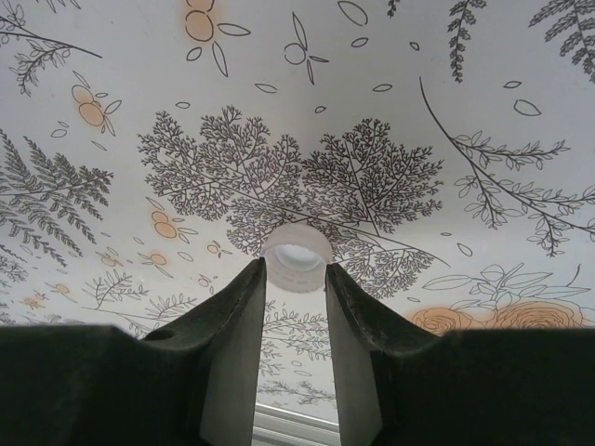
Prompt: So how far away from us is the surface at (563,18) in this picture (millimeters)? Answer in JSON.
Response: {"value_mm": 95}

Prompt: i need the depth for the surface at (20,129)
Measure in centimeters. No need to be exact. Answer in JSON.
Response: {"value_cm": 16}

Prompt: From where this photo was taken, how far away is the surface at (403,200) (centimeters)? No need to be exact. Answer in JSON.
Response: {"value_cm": 14}

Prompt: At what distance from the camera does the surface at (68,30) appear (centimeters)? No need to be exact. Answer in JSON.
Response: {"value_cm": 12}

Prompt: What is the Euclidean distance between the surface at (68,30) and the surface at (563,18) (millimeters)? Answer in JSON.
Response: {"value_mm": 152}

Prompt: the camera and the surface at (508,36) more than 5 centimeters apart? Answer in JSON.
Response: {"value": true}

